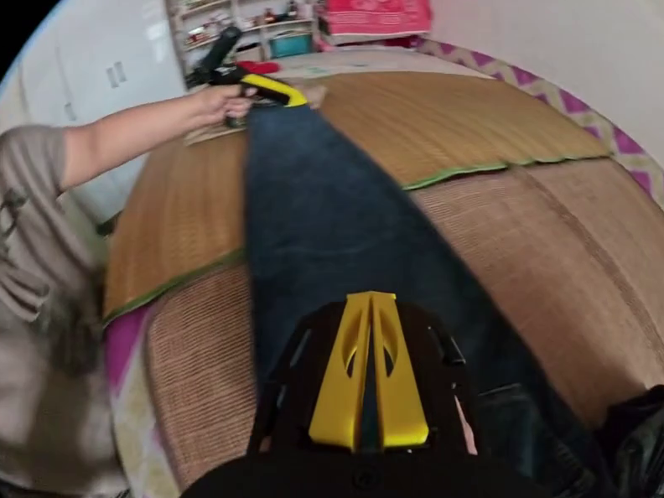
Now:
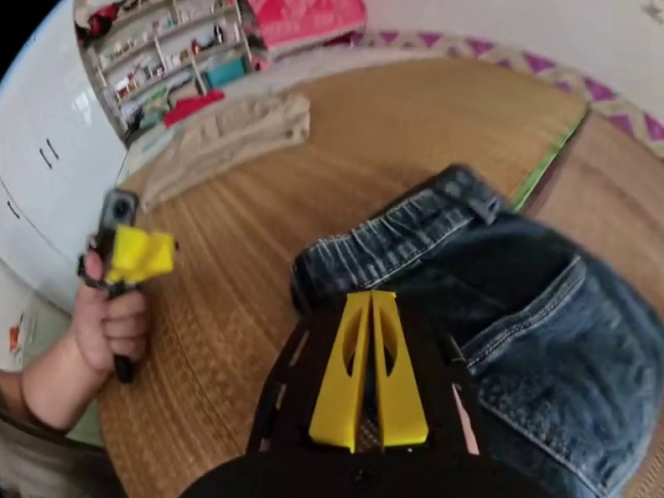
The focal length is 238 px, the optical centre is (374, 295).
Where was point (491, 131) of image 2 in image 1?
[455, 139]
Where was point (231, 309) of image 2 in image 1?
[215, 206]
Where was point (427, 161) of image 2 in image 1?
[375, 149]
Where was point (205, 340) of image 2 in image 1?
[195, 218]
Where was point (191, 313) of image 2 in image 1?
[194, 205]
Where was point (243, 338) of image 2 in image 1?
[214, 219]
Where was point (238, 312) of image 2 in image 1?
[218, 208]
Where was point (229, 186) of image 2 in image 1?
[246, 142]
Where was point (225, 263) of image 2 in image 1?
[224, 184]
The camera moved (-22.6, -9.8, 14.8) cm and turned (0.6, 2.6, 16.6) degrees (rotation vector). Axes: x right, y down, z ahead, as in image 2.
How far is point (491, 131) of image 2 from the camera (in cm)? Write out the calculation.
In image 1: (455, 139)
Lens distortion: too large to triangulate
Depth by eye ≈ 48.2 cm
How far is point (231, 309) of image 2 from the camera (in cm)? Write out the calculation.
In image 1: (215, 206)
Lens distortion: too large to triangulate
Depth by eye ≈ 27.2 cm
